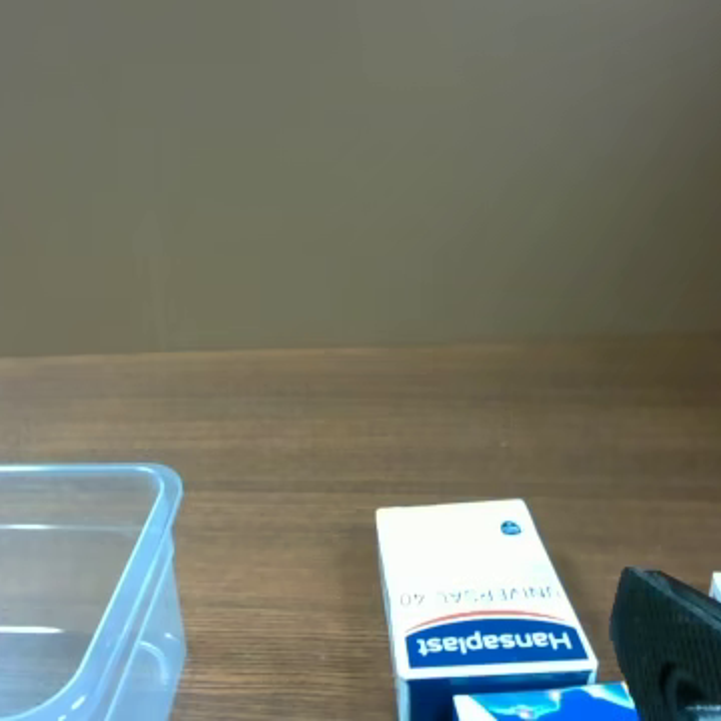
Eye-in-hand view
Does the box @ (481, 621) come before or after the image centre in a left-to-right scan?
=> After.
If the camera turned toward the box @ (481, 621) and badly overshot, from which edge of the view would the box @ (481, 621) leave, left or right?
=> Left.
